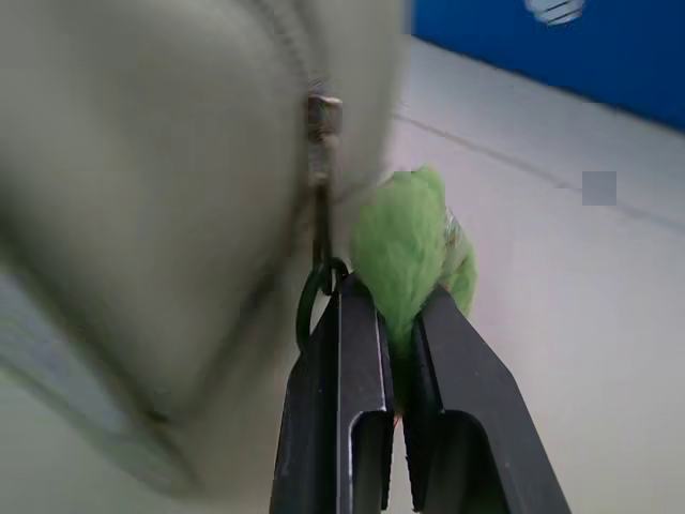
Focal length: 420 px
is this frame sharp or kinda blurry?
It's fairly soft and blurry, especially on the pale surface at the left.

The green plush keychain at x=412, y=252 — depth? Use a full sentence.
The z-distance from the camera to the green plush keychain at x=412, y=252 is 7.4 centimeters.

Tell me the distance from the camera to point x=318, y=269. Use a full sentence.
Point x=318, y=269 is at a depth of 9.1 centimeters.

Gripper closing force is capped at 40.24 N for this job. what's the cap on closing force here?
The closing force is capped at 40.24 N.

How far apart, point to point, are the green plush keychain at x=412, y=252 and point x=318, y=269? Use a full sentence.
The 3D distance between the green plush keychain at x=412, y=252 and point x=318, y=269 comes to 2.5 centimeters.

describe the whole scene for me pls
A dark two-fingered gripper reaches in from the bottom with a fuzzy green item at its fingertips. On the left is a big pale, blurry object with a zipper pull and a dark loop hanging near it. Behind is a whitish surface, with a blue area in the top right corner.

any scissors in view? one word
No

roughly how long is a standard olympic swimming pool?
50 metres

